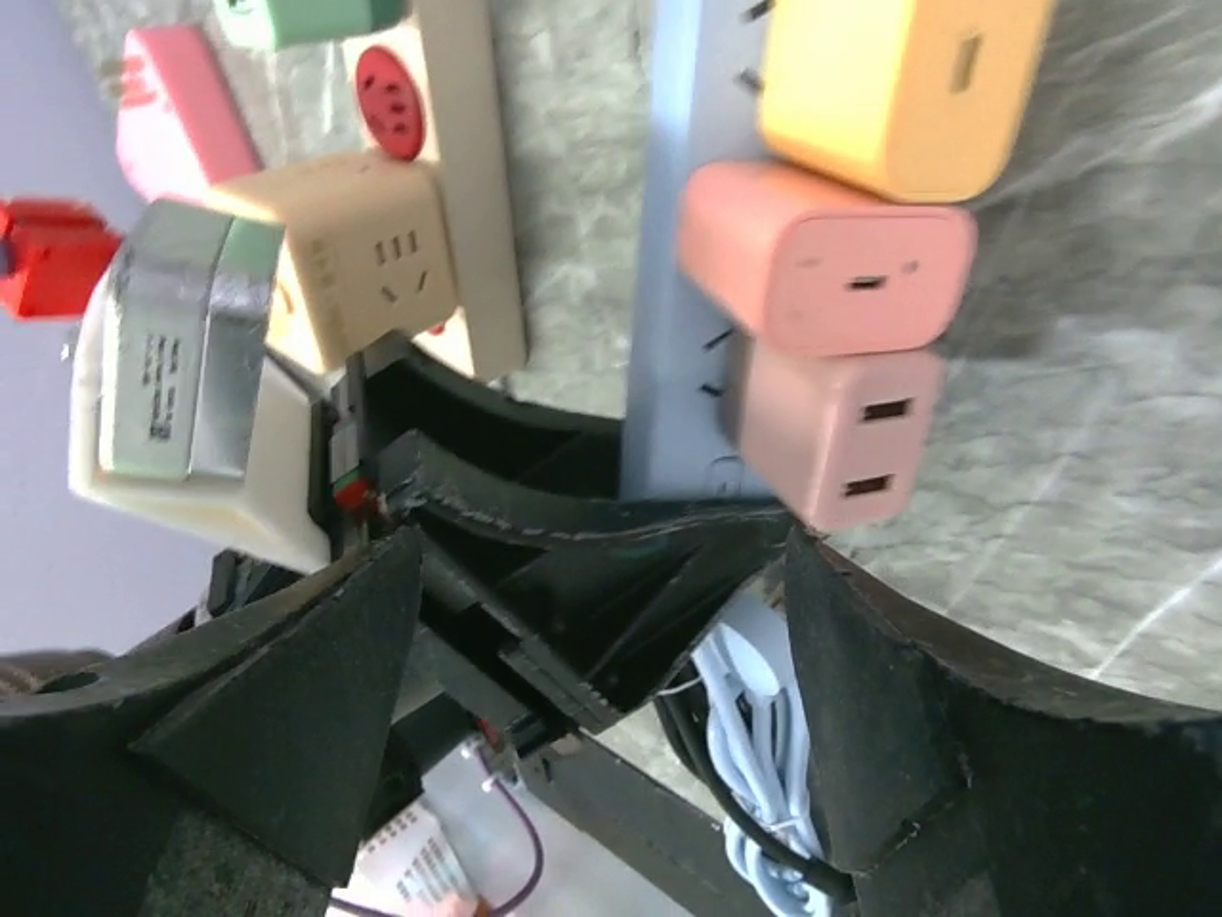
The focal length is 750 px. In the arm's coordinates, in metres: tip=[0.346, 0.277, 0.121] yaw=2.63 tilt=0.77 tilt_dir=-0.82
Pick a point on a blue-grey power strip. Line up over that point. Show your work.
Blue-grey power strip: pixel (680, 457)
Where the gripper would land: (739, 443)
Error right in the image ≈ -0.017 m
Error up in the image ≈ -0.014 m
Image right, in the arm's axes = (cos(yaw), sin(yaw)) = (cos(2.63), sin(2.63)) = (-0.872, 0.490)
Image up, in the arm's axes = (-sin(yaw), cos(yaw)) = (-0.490, -0.872)
Move = error right × image right + error up × image up = -0.017 × (-0.872, 0.490) + (-0.014) × (-0.490, -0.872) = (0.022, 0.004) m
Target = tip + move = (0.346, 0.277) + (0.022, 0.004) = (0.368, 0.281) m
Length of the move = √(0.022² + 0.004²) = 0.022 m
Lined up to begin with (within 0.02 m)? 0.022 ≥ 0.02, so no
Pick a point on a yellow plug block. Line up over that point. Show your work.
Yellow plug block: pixel (367, 272)
Where the gripper would land: (739, 443)
Error right in the image ≈ -0.140 m
Error up in the image ≈ 0.004 m
Image right, in the arm's axes = (cos(yaw), sin(yaw)) = (cos(2.63), sin(2.63)) = (-0.872, 0.490)
Image up, in the arm's axes = (-sin(yaw), cos(yaw)) = (-0.490, -0.872)
Move = error right × image right + error up × image up = -0.140 × (-0.872, 0.490) + 0.004 × (-0.490, -0.872) = (0.120, -0.072) m
Target = tip + move = (0.346, 0.277) + (0.120, -0.072) = (0.466, 0.205) m
Length of the move = √(0.120² + (-0.072)²) = 0.140 m
Lined up to begin with (within 0.02 m)? 0.140 ≥ 0.02, so no
